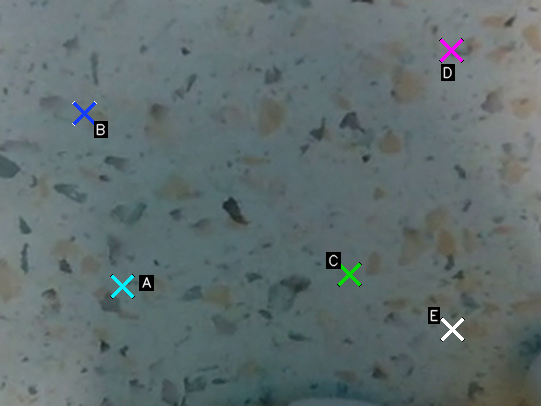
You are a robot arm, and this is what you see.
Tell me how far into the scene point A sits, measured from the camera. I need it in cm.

Depth: 9.3 cm.

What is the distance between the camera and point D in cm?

About 8.1 cm from the camera.

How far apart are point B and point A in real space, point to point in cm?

Close to 2.2 cm.

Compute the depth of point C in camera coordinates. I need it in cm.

8.9 cm from the camera.

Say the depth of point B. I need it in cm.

Maybe 8.8 cm.

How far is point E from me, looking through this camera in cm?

Depth: 8.8 cm.

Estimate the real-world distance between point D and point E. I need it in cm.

About 3.4 cm apart.

